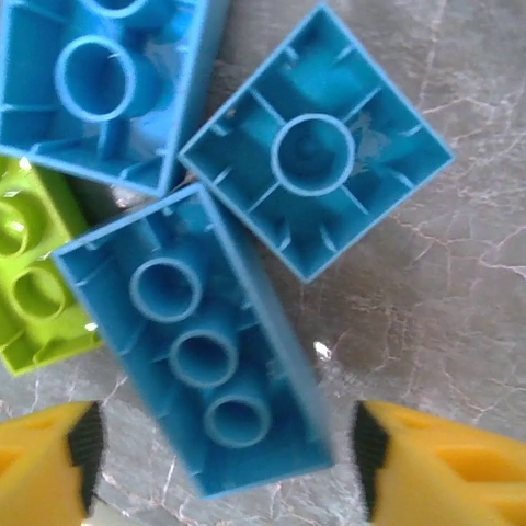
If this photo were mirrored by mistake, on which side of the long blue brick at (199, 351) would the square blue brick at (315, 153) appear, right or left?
left
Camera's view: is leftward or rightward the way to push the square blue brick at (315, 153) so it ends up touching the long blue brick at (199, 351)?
leftward
